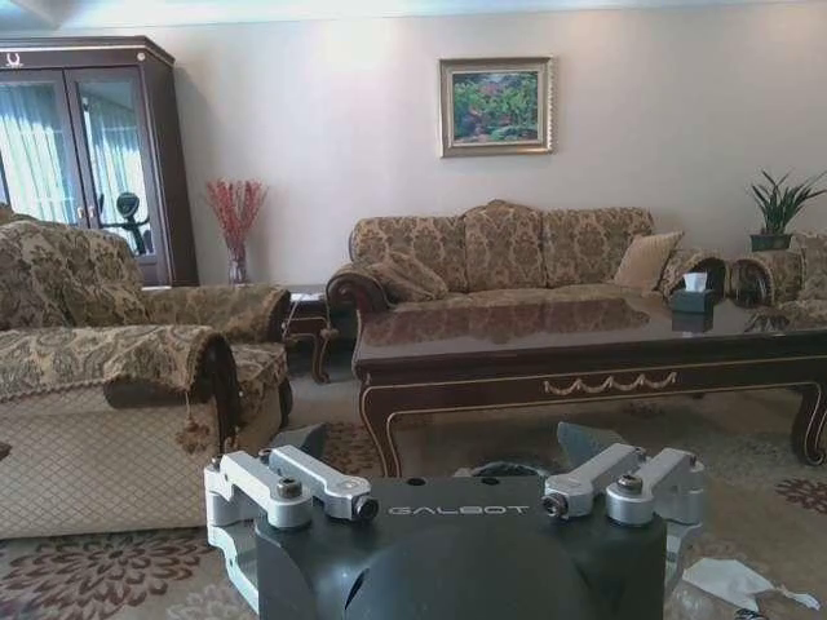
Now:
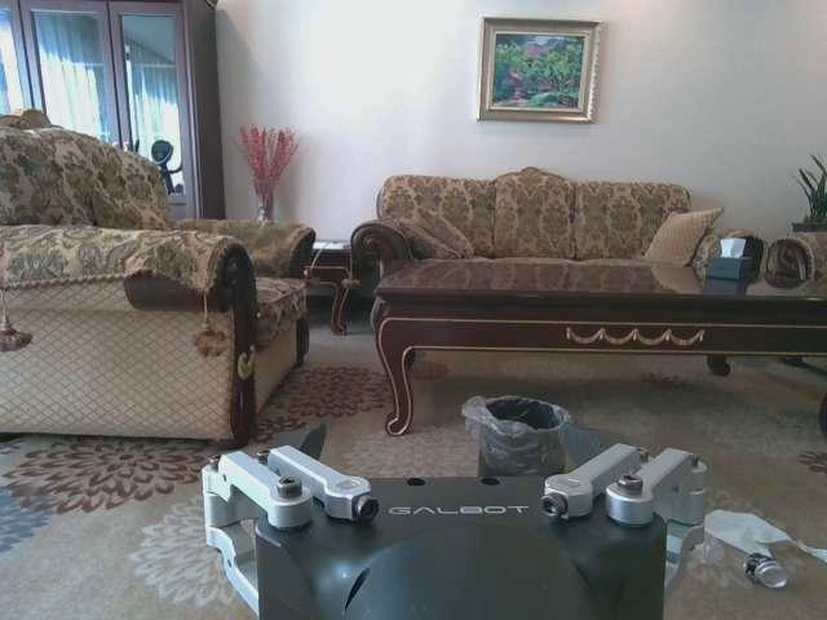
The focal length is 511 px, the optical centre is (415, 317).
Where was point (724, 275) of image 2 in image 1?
[690, 309]
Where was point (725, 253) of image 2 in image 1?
[689, 287]
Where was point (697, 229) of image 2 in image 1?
[661, 252]
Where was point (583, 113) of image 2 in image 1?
[543, 143]
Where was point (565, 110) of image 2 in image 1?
[525, 142]
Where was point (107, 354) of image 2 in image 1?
[90, 452]
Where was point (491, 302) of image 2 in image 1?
[469, 364]
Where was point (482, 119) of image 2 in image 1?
[446, 156]
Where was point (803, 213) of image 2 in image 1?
[759, 224]
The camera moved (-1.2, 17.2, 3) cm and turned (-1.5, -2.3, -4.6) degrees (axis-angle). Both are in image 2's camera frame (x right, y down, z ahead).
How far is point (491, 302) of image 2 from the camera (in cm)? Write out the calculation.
In image 1: (469, 364)
Lens distortion: small
Without the rotation = (469, 364) rotated by (1.5, 2.3, 4.6) degrees = (486, 356)
Parallax in y = 356 - 302 = 54 px
Pixels from centre = 356 - 317 = 39 px
Depth = (focal length * move down - pixels from centre * move ahead) / parallax = (511 * 17.2 - 39 * 3) / 54 = (8789.2 - 117) / 54 = 8672.2 / 54 = 160.6 cm
